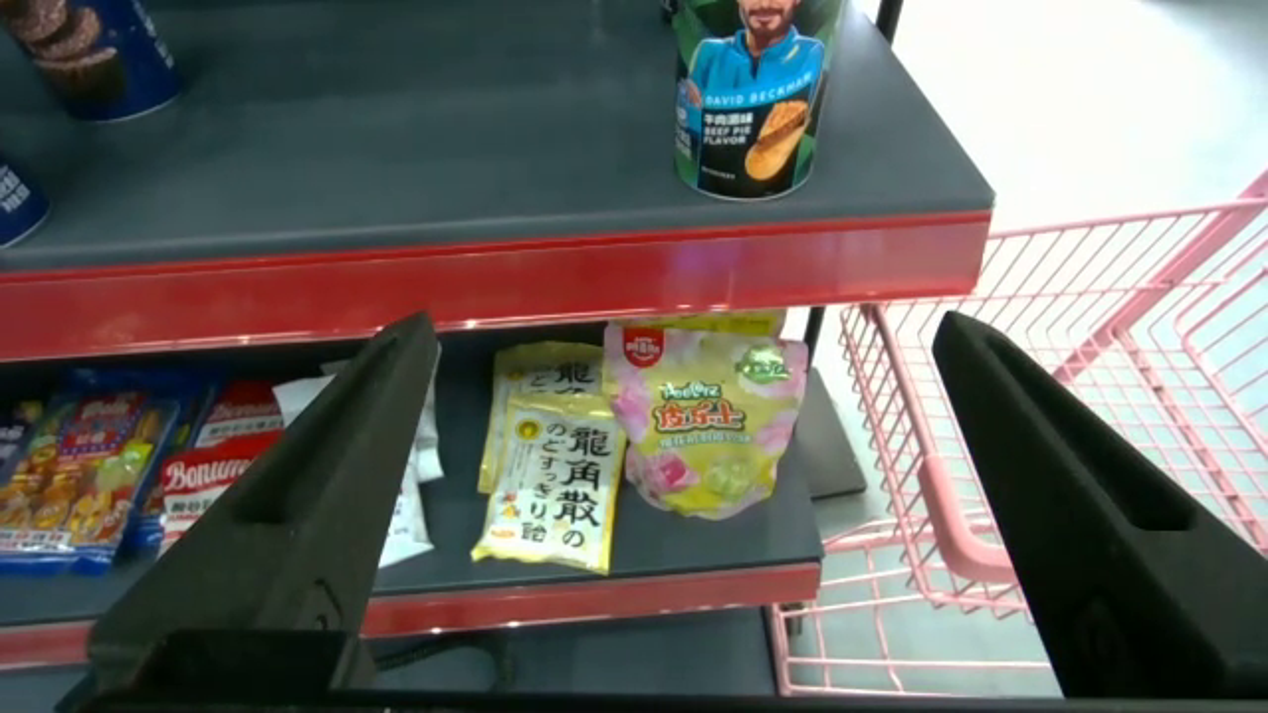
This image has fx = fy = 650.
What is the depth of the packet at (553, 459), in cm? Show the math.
Physical size ≈ 18.2 cm
Endpoints: (540, 562), (562, 395)
Size in the image = √((562 - 540)² + (562 - 395)²) = 168 px
Distance from the camera = focal length × physical size / size in the image = 650 × 18.2 / 168 = 70.4 cm
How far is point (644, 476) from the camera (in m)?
0.650
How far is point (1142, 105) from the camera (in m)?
2.074
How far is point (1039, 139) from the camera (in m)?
1.992
